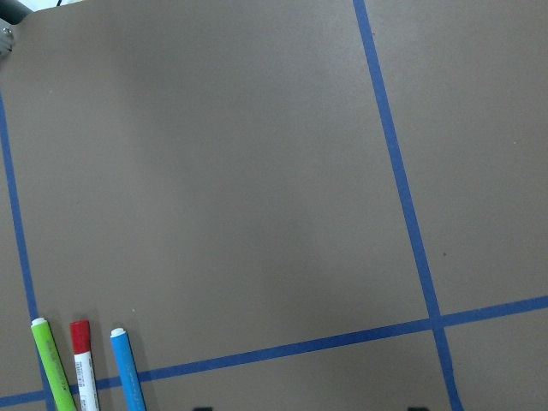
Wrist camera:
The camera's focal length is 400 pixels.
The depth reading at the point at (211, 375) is 381 millimetres.
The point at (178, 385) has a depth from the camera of 386 millimetres.
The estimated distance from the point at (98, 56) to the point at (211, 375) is 349 millimetres.
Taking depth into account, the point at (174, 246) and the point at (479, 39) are 346 millimetres apart.
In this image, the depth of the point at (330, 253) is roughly 369 millimetres.
